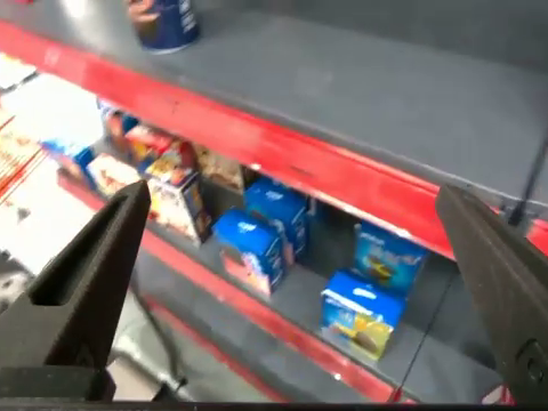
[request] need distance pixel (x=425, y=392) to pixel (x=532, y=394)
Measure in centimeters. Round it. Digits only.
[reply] 48
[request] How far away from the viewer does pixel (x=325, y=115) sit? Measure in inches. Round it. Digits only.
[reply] 11
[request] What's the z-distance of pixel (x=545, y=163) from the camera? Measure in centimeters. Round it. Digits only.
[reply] 22
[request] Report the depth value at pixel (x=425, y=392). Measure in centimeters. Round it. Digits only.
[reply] 49
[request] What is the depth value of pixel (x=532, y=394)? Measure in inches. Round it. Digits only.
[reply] 3
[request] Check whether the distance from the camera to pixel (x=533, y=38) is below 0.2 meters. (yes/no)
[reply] no
